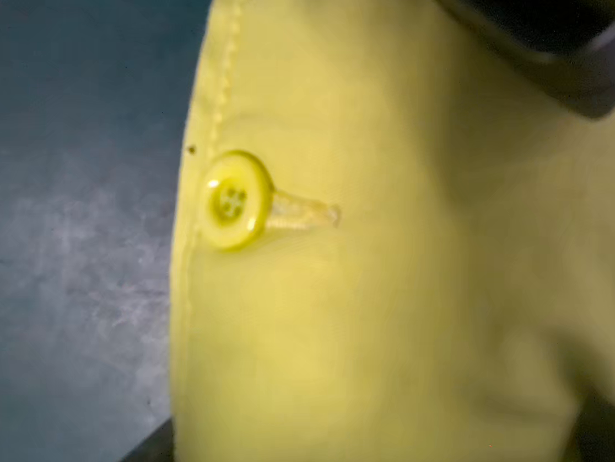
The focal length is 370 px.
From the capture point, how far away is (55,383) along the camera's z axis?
0.404 feet

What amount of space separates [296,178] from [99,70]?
0.206 ft

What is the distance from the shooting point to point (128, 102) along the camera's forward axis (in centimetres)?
11.0

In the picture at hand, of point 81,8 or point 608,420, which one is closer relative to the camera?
point 608,420

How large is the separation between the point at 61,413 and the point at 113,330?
2.6cm

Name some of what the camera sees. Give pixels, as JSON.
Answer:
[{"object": "yellow button", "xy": [232, 201]}]

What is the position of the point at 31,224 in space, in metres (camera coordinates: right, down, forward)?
(-0.071, -0.002, 0.116)

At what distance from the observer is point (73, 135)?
0.369 ft

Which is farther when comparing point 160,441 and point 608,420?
point 160,441

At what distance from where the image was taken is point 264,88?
93 mm

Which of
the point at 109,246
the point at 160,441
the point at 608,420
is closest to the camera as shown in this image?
the point at 608,420

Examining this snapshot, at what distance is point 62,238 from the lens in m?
0.117

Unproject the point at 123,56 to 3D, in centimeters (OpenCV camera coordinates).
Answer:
(-4.7, -4.3, 10.9)

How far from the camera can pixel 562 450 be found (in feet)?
0.259

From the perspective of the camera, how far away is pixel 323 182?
3.31 inches

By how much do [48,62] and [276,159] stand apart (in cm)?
6.7

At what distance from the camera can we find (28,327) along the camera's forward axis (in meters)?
0.121
